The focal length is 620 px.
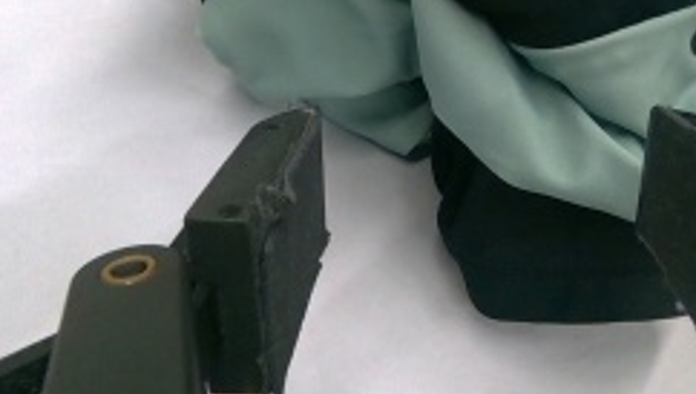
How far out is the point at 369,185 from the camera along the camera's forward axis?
0.600ft

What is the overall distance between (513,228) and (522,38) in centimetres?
5.2

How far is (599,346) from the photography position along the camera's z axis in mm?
177

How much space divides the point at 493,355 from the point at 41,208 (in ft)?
0.389

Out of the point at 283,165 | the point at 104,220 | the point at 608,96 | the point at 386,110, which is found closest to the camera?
the point at 283,165

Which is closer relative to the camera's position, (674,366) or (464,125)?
(464,125)

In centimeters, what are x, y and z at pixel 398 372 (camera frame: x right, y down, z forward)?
(1.3, 4.4, 15.9)

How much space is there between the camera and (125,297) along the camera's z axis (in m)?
0.067

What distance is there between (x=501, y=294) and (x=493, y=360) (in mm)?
17

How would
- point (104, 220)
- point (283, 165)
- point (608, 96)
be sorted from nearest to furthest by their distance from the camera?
point (283, 165)
point (608, 96)
point (104, 220)

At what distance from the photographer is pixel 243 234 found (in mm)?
72

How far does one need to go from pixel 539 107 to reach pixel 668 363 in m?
0.096

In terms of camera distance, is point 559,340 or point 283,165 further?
point 559,340

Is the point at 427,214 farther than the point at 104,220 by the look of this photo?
Yes

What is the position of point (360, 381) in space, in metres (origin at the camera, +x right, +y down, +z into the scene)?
(0.004, 0.044, 0.156)

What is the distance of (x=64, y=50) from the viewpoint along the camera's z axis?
178mm

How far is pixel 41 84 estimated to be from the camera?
0.562 ft

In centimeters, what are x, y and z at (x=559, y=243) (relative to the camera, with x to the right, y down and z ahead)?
(5.5, 1.2, 15.9)

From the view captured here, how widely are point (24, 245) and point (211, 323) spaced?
9.5 cm

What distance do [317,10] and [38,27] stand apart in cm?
8.4

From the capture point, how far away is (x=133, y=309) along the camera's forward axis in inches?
2.56

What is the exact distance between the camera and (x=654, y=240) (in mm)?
95

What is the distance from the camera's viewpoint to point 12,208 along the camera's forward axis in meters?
0.155
